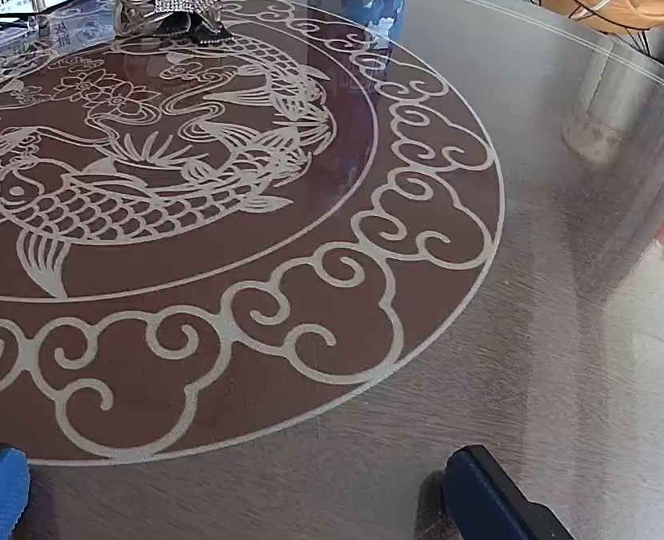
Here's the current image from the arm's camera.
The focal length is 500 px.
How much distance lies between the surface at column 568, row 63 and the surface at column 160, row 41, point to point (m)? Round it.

That's roughly 0.29 m.

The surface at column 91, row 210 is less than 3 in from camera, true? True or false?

False

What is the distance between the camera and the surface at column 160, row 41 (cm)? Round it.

I'd say 25 cm.

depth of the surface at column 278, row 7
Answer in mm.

It's roughly 300 mm from the lens.

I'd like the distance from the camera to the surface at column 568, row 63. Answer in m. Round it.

That's 0.33 m.

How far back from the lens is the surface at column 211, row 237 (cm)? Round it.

Close to 16 cm.

